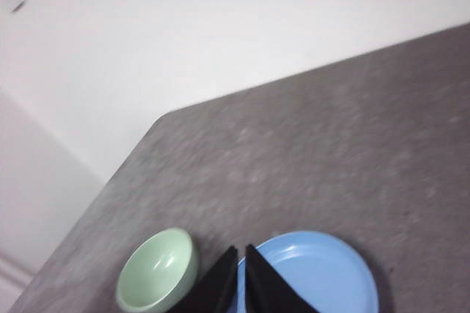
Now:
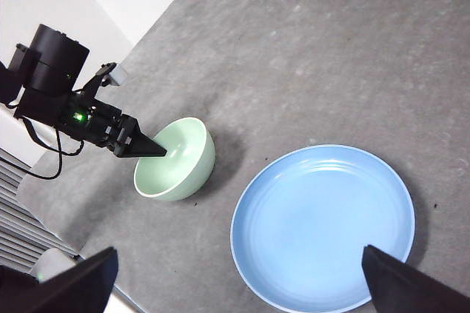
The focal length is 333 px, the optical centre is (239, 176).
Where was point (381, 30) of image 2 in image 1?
[312, 138]
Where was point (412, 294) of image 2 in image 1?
on the gripper
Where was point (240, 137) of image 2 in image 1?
[211, 243]
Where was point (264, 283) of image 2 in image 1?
out of view
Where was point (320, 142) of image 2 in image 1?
[282, 232]
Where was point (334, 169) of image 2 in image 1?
[299, 254]
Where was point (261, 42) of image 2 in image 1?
[219, 161]
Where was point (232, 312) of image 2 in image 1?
out of view
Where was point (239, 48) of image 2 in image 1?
[201, 169]
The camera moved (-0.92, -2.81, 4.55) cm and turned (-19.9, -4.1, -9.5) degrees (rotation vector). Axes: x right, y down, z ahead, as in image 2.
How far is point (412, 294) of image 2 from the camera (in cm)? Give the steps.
Match in image 1: it moves with the camera, so can't triangulate
Depth ≈ 9.1 cm
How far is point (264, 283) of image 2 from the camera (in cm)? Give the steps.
Match in image 1: out of view, so can't triangulate
Depth ≈ 35.9 cm
